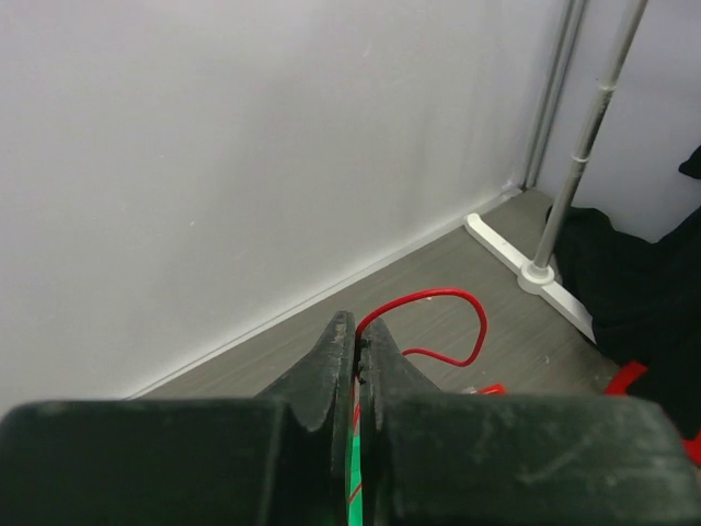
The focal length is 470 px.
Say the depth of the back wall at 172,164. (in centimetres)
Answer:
Somewhere near 55.3 cm.
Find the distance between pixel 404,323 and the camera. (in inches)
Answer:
It's roughly 30.5 in from the lens.
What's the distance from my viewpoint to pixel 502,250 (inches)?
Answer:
Approximately 33.8 in.
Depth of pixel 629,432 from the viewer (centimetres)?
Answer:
3.2 cm.
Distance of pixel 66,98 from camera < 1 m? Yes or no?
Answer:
Yes
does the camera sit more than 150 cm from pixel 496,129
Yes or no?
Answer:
No
